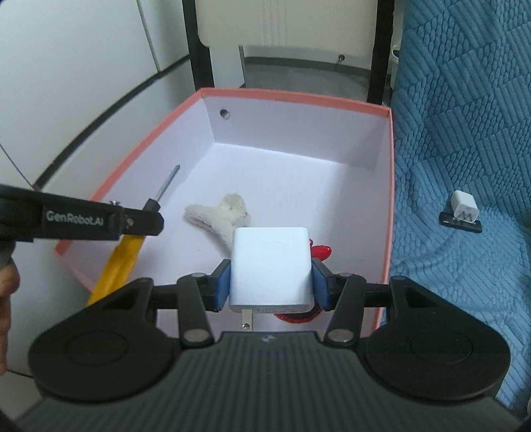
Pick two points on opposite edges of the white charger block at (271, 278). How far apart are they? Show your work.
True span ~ 4.8 cm
Opposite edges: (271, 227), (271, 313)
Apparent span = 313 - 227 = 86 px
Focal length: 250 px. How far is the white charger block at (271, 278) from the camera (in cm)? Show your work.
Distance = focal length * true span / apparent span = 250 * 4.8 / 86 = 14.0 cm
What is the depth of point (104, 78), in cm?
34.7
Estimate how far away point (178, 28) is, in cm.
44.6
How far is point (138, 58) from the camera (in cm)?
39.7
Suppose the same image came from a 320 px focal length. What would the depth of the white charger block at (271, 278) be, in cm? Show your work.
Distance = focal length * true span / apparent span = 320 * 4.8 / 86 = 17.9 cm
